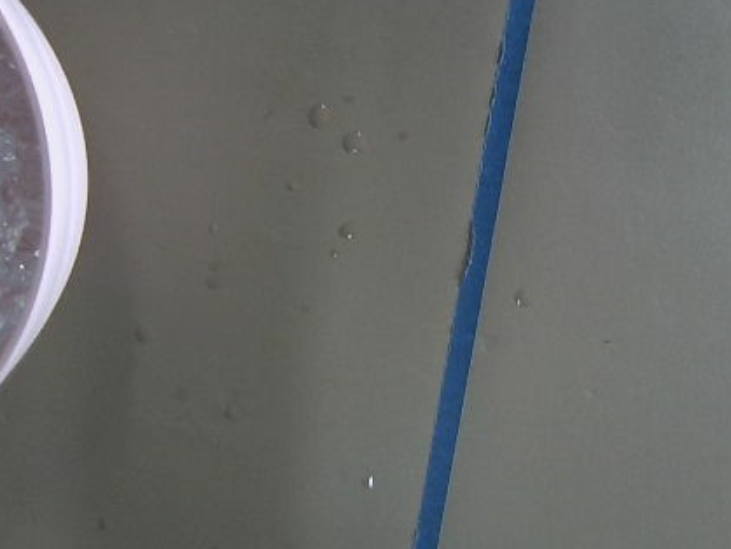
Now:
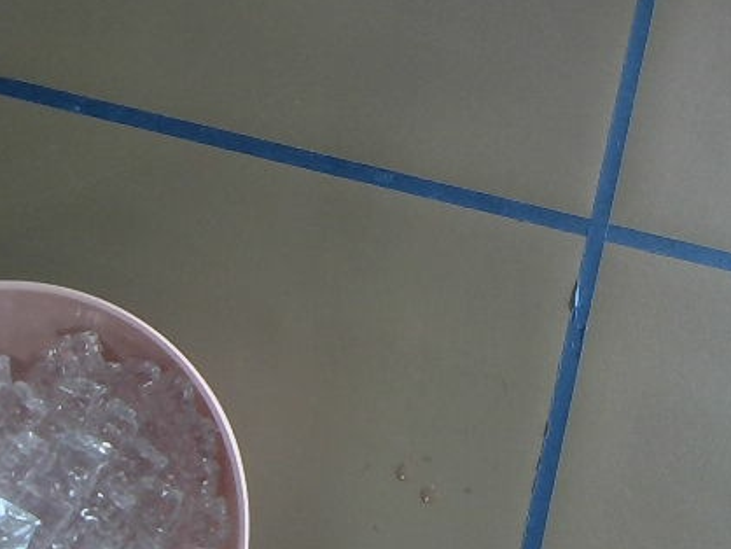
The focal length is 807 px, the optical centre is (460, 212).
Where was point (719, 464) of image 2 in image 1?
[730, 86]
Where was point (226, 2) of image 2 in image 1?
out of view
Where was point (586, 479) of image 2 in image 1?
[555, 114]
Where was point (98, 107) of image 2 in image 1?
out of view
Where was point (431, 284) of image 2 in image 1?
out of view
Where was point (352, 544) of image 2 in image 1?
[261, 207]
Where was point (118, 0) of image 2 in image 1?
out of view
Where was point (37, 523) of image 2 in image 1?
out of view
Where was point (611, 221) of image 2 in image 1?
out of view
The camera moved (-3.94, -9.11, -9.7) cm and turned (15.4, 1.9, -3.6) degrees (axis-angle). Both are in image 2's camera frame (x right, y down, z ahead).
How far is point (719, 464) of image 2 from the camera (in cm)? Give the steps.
Same point in image 1: (730, 86)
Lens distortion: small
Corrected for the turn = (730, 86) rotated by (-15.4, -1.9, 3.6) degrees = (700, 321)
Shift in y = 321 - 464 = -143 px
Pixels from centre = 321 - 212 = 109 px
Depth = (focal length * move down - pixels from centre * move ahead) / shift = (807 * (-9.11) - 109 * (-9.7)) / (-143) = (-7351.77 - (-1057.3)) / (-143) = -6294.47 / (-143) = 44.0 cm
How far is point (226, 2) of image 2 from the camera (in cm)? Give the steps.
Same point in image 1: out of view, so can't triangulate
Depth by eye ≈ 45.3 cm
